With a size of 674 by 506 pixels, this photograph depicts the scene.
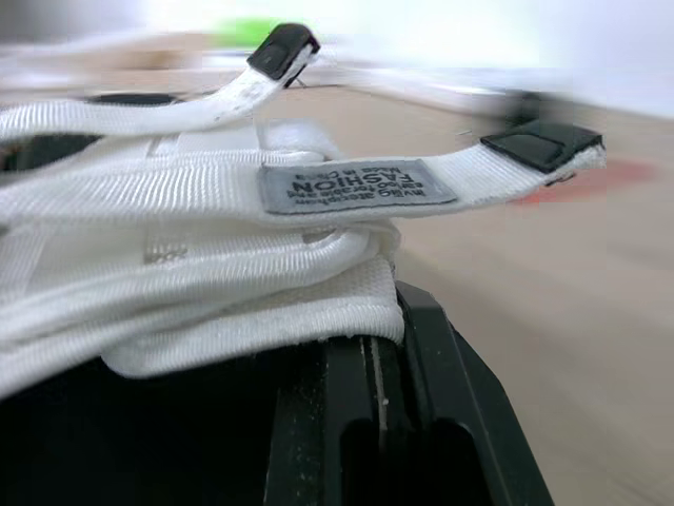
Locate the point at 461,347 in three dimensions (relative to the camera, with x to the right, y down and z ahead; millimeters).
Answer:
(20, 15, 67)

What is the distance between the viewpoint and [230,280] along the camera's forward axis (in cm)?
6.3

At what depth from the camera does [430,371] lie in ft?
0.20

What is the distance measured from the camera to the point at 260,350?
0.202 ft

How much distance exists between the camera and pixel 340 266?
2.61 inches

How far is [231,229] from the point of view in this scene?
0.216ft

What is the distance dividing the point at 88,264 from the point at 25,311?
1.1 cm

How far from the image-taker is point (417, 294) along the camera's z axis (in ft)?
0.25

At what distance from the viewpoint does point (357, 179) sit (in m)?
0.07

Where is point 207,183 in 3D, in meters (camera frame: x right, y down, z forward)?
(-0.021, -0.012, 0.067)

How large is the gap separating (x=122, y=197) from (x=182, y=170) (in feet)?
0.04

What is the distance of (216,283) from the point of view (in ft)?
0.21

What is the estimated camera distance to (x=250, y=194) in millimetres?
67

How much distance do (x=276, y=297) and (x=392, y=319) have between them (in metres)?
0.02

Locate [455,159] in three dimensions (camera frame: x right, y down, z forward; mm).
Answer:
(24, -20, 85)

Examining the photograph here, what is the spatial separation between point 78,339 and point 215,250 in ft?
0.08

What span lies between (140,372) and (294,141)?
5.2cm
